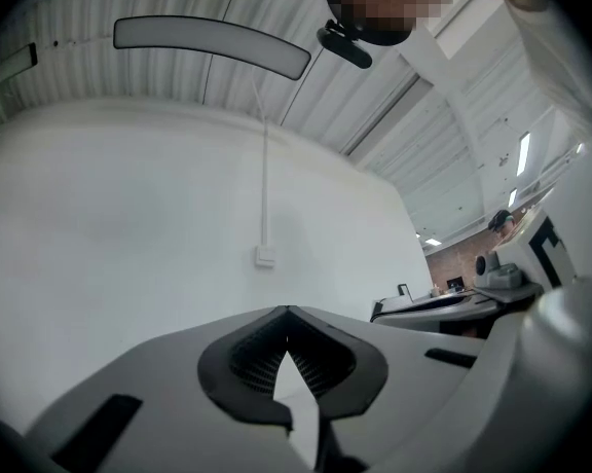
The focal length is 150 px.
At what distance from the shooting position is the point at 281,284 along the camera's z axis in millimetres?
642

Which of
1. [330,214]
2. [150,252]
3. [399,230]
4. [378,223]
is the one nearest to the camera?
[150,252]

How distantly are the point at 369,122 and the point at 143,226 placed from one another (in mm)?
1905

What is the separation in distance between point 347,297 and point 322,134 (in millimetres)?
1446

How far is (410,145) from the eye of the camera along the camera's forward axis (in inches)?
56.41

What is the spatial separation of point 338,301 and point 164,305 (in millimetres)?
739

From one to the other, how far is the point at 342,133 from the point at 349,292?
4.760 ft

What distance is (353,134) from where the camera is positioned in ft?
4.465

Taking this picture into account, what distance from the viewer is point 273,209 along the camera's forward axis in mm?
791

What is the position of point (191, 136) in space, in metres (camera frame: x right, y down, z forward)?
(-0.644, -0.623, 0.733)

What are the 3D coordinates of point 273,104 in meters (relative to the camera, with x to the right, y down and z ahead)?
(-0.171, -1.115, 1.046)

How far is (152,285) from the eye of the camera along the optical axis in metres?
0.408

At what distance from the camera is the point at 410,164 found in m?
1.682

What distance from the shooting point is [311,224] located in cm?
87.1

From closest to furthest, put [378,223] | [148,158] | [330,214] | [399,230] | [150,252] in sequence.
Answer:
[150,252]
[148,158]
[330,214]
[378,223]
[399,230]

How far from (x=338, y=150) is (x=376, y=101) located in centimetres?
63.1

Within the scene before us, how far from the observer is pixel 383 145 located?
132.3 centimetres

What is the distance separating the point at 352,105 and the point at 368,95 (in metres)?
0.180

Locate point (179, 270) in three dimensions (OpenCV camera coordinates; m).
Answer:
(-0.421, 0.132, 0.475)

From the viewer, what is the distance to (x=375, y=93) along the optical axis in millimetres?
982

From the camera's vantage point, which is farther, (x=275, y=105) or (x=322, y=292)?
(x=275, y=105)

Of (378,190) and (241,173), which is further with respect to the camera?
(378,190)

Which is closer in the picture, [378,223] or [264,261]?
[264,261]
